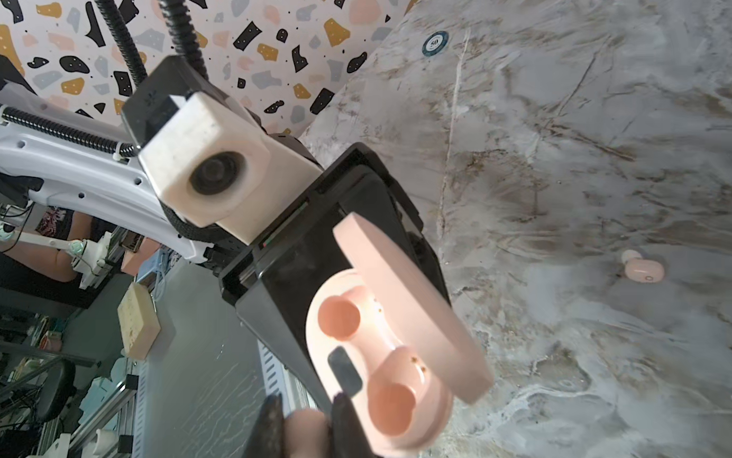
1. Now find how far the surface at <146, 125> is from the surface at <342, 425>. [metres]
About 0.102 m apart.
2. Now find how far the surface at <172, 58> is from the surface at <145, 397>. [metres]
About 0.768 m apart.
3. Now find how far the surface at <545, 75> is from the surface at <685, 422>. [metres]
About 0.313 m apart.
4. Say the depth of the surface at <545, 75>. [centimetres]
Estimated at 42.2 cm.
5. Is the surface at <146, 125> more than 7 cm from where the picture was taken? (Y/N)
Y.
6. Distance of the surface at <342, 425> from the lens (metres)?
0.082 m from the camera.
